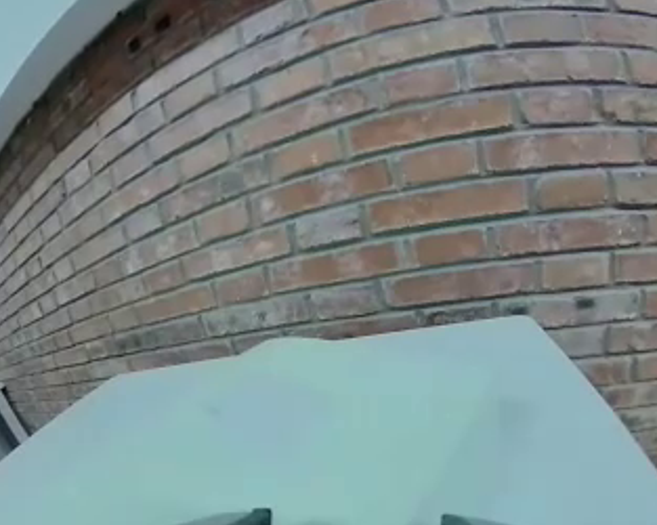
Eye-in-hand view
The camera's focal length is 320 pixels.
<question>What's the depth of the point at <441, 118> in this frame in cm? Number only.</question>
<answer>44.1</answer>
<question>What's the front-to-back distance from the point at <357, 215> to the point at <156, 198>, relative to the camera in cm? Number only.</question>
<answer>11.1</answer>
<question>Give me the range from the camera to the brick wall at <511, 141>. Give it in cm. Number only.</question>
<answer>41.6</answer>
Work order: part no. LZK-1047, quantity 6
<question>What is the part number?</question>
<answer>The part number is LZK-1047.</answer>
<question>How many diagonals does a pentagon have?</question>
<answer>A pentagon has five diagonals.</answer>
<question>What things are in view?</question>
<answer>A brick wall, a large pale flat surface and dark tips at the bottom edge.</answer>
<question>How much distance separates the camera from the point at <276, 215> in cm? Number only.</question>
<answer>54.1</answer>
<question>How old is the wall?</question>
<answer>I can't tell the wall's age from the photo.</answer>
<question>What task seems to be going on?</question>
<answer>The camera is facing a pale surface by a wall, but no clear task can be made out.</answer>
